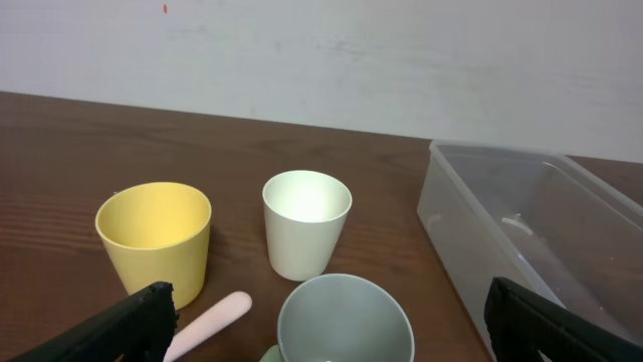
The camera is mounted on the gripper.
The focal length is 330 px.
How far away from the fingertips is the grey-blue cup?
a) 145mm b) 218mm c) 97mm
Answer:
a
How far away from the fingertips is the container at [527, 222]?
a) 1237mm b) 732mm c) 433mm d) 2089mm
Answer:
c
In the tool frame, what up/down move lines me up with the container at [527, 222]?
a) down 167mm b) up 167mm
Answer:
a
